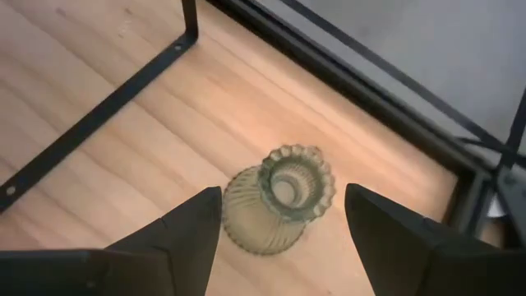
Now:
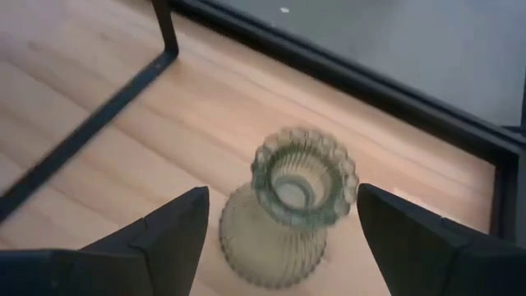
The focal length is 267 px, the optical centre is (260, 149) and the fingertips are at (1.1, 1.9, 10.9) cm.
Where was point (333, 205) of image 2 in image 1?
[313, 208]
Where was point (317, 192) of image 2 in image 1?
[304, 194]
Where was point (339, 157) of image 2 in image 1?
[323, 172]
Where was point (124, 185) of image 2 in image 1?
[144, 157]
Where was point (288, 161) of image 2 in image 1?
[286, 166]
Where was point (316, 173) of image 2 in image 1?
[306, 178]
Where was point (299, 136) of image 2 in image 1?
[297, 152]
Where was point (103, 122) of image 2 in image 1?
[127, 98]
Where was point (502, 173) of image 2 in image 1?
[461, 183]
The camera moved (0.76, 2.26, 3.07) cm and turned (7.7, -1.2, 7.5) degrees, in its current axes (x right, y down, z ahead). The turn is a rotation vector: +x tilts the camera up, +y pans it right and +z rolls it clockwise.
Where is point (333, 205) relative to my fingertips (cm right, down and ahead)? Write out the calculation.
Same point in image 1: (313, 208)
Lens distortion: small
Corrected for the turn = (313, 208) rotated by (-7.7, 1.2, -7.5) degrees = (331, 239)
Disparity in y = 239 - 205 = 34 px
Pixels from centre = 239 - 149 = 90 px
Depth = (focal length * move down - pixels from centre * move ahead) / disparity = (267 * 2.26 - 90 * 3.07) / 34 = (603.42 - 276.3) / 34 = 327.12 / 34 = 9.6 cm
Right of the camera = (x - centre x) * depth / focal length = (333 - 260) * 9.6 / 267 = 2.6 cm
Down from the camera = (y - centre y) * depth / focal length = (205 - 149) * 9.6 / 267 = 2.0 cm
From the fingertips = (right, down, depth) - fingertips = (2.6, 2.0, 9.6) - (1.1, 1.9, 10.9) = (1.5, 0.1, -1.3) cm
Between the fingers? yes
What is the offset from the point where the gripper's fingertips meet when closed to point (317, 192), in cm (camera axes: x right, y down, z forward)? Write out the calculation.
Same point in image 1: (304, 194)
Lens distortion: small
Corrected for the turn = (304, 194) rotated by (-7.7, 1.2, -7.5) degrees = (319, 225)
Disparity in y = 225 - 192 = 33 px
Pixels from centre = 225 - 149 = 76 px
Depth = (focal length * move down - pixels from centre * move ahead) / disparity = (267 * 2.26 - 76 * 3.07) / 33 = (603.42 - 233.32) / 33 = 370.1 / 33 = 11.2 cm
Right of the camera = (x - centre x) * depth / focal length = (317 - 260) * 11.2 / 267 = 2.4 cm
Down from the camera = (y - centre y) * depth / focal length = (192 - 149) * 11.2 / 267 = 1.8 cm
From the fingertips = (right, down, depth) - fingertips = (2.4, 1.8, 11.2) - (1.1, 1.9, 10.9) = (1.3, -0.1, 0.3) cm
Between the fingers? yes
